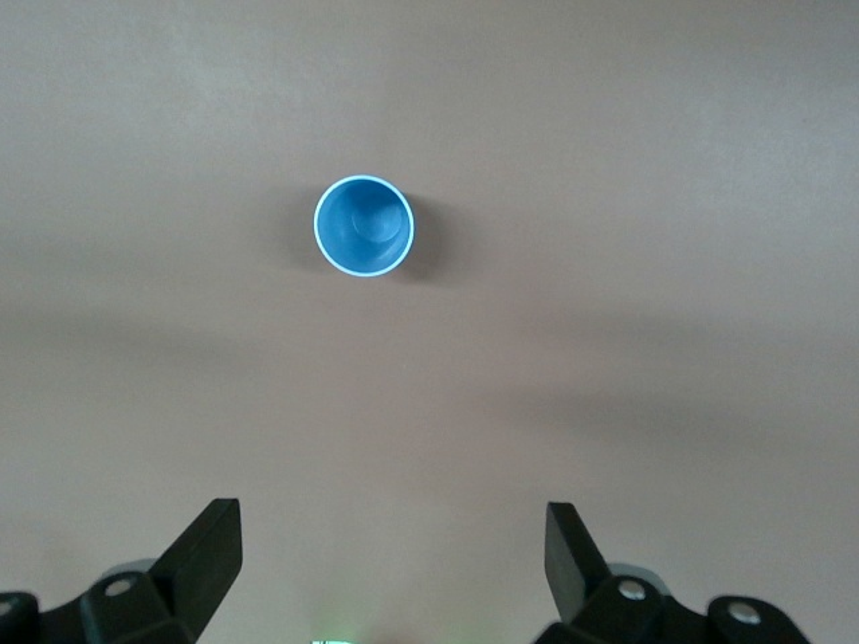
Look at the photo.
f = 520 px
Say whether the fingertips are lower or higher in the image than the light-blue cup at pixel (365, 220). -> The fingertips are lower in the image.
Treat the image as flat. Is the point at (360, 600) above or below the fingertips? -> The point at (360, 600) appears below the fingertips in the image.
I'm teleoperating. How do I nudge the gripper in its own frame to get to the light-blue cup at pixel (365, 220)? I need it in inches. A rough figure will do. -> It's 2 inches to the left, 5 inches up and 14 inches forward in the gripper's frame.
